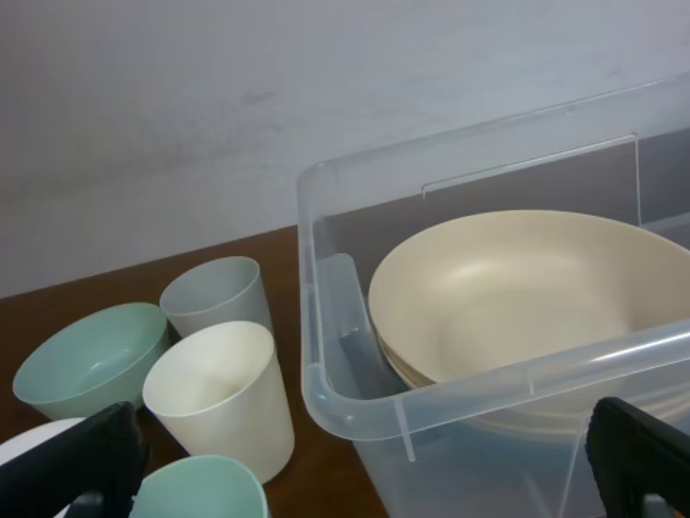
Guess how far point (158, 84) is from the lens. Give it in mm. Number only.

544

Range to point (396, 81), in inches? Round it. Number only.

22

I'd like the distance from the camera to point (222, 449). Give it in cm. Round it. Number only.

27

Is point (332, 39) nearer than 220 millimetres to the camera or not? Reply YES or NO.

NO

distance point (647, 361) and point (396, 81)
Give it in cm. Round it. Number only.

49

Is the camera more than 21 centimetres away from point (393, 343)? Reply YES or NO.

YES

